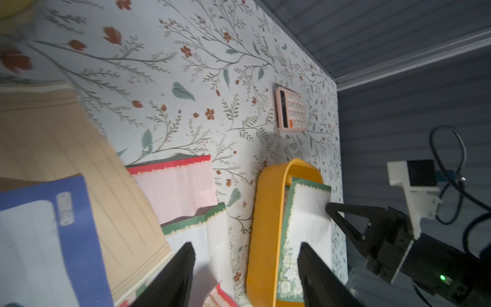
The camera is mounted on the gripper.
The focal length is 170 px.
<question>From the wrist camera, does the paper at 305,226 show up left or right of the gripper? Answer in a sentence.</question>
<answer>In the photo, the paper at 305,226 is found to the right of the gripper.</answer>
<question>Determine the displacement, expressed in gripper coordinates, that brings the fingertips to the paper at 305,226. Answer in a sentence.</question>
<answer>Shift 9.8 cm to the right, 13.5 cm down and 13.5 cm forward.</answer>
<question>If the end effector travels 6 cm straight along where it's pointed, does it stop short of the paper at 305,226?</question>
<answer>Yes</answer>
